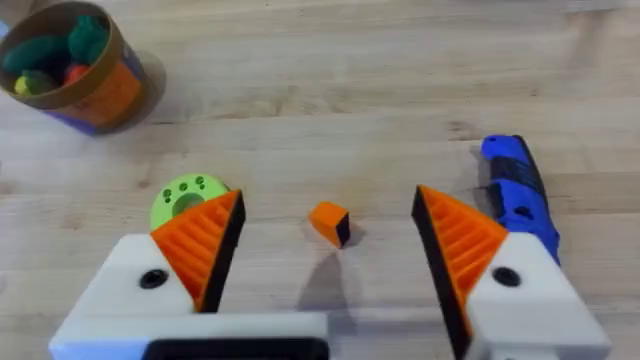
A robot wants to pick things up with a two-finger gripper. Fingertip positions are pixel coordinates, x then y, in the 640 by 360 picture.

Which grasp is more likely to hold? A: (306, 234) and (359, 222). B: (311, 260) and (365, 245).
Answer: A

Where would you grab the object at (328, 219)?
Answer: [[315, 238], [342, 201]]

